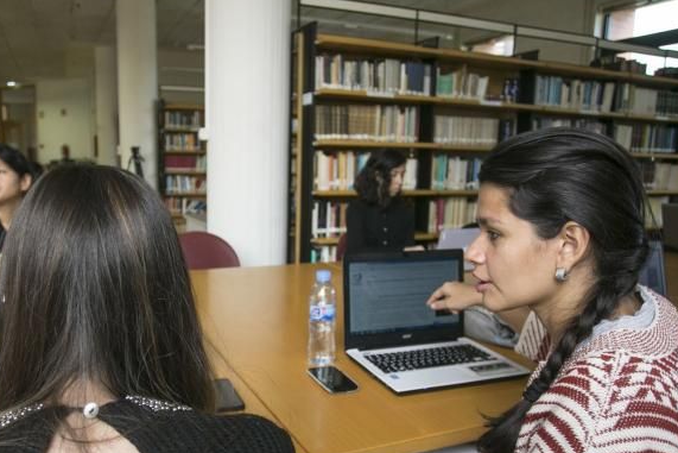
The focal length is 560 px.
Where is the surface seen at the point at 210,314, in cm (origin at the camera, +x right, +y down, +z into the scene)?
(-47, 32, 197)

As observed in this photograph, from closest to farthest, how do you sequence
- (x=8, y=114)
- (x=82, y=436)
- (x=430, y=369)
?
(x=82, y=436)
(x=430, y=369)
(x=8, y=114)

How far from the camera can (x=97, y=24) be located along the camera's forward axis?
8436mm

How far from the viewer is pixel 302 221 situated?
399cm

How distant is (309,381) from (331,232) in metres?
2.82

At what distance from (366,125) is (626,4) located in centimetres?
401

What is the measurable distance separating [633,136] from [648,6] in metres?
1.78

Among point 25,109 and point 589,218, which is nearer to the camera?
point 589,218

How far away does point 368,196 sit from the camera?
3.23 metres

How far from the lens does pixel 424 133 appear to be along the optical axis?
14.6 ft

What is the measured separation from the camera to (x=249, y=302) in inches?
84.0

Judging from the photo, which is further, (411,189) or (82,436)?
(411,189)

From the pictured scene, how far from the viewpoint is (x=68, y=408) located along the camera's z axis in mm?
595

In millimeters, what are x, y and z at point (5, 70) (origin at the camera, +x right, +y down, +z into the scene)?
(-7674, -3560, 12375)

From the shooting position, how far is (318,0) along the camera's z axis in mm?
3728

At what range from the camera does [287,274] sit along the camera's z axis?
268cm

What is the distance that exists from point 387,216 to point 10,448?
2825mm

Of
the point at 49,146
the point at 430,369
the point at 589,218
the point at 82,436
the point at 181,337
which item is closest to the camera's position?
the point at 82,436

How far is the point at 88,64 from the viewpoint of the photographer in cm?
1092

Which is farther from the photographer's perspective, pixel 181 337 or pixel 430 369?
pixel 430 369

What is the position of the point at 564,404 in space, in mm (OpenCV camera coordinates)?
(312, 252, 806)

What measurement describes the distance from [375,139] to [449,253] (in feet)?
8.36

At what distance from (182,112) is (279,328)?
6.72 m
